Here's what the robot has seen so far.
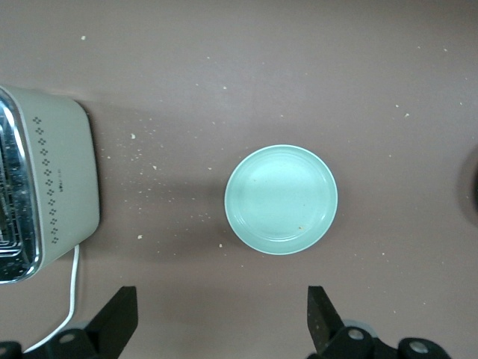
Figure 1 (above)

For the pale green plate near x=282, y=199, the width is 8 inches.
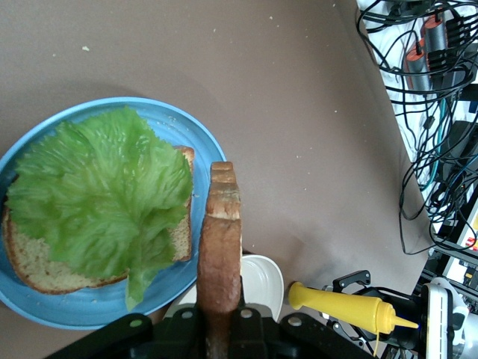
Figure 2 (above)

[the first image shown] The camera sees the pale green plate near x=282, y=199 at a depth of 21 inches.
